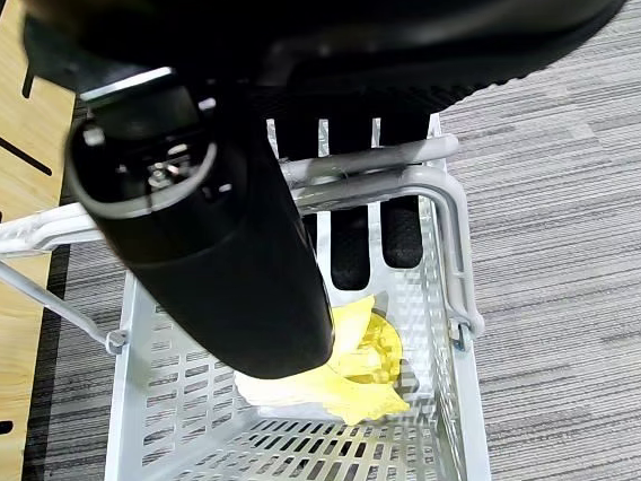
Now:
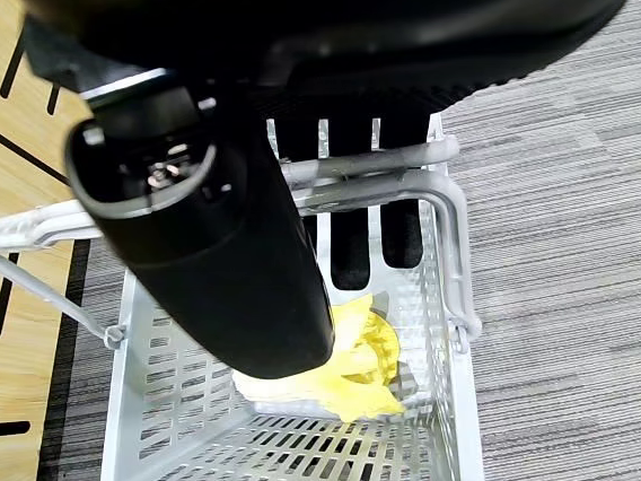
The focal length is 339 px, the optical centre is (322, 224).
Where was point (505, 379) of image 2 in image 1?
[498, 371]
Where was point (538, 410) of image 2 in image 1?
[532, 401]
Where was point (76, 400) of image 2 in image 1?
[61, 397]
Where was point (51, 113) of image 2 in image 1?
[28, 99]
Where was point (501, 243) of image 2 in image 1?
[495, 234]
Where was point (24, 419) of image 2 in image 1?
[6, 419]
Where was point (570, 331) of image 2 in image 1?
[562, 322]
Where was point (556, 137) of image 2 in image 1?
[550, 127]
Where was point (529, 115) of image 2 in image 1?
[523, 105]
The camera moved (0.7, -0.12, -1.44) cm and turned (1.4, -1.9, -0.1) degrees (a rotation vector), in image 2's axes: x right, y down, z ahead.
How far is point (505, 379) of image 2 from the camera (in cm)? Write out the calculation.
Match in image 1: (498, 371)
Lens distortion: small
Corrected for the turn = (498, 371) rotated by (-1.4, 1.9, 0.1) degrees = (514, 384)
Parallax in x = 514 - 505 = 9 px, too small to triangulate
Estimated depth: about 54.4 cm
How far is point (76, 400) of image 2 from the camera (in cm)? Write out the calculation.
Match in image 1: (61, 397)
Lens distortion: small
Corrected for the turn = (61, 397) rotated by (-1.4, 1.9, 0.1) degrees = (75, 403)
Parallax in y = 403 - 400 = 3 px, too small to triangulate
Estimated depth: about 62.9 cm
